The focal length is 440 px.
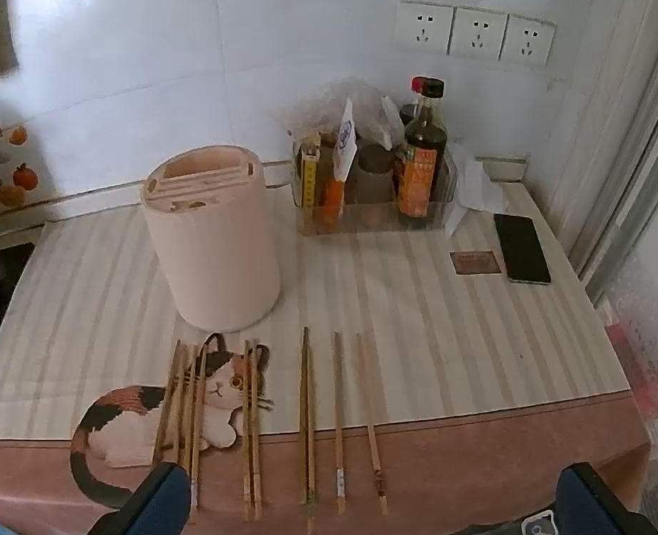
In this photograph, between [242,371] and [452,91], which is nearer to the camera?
[242,371]

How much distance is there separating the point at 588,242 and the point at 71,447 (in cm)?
89.2

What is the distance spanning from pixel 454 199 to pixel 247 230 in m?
0.347

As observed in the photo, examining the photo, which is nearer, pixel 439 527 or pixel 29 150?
pixel 439 527

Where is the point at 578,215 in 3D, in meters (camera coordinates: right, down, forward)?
(0.446, -0.110, 0.701)

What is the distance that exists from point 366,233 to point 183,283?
11.89 inches

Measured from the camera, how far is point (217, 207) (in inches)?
17.09

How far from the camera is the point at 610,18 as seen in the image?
0.497 m

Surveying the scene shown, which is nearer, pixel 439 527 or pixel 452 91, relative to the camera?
pixel 439 527

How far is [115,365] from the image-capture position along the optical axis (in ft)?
1.736

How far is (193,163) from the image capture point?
1.691 ft

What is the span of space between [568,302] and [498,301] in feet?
0.383

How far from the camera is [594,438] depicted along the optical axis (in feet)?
1.441

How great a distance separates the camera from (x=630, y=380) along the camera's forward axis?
61.7cm

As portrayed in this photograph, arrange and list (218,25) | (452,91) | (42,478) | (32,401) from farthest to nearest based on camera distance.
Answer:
(452,91) → (218,25) → (32,401) → (42,478)

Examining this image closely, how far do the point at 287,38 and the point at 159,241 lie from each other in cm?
36.4

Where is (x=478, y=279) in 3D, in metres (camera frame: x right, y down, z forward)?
(0.219, 0.014, 0.616)

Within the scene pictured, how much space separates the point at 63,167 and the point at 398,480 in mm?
767

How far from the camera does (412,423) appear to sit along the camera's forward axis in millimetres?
465

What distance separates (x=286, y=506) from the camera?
0.403 metres

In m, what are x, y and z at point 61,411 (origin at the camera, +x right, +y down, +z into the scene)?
(-0.362, 0.173, 0.481)

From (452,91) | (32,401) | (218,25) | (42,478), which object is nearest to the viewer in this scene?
(42,478)

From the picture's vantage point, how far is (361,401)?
488 mm
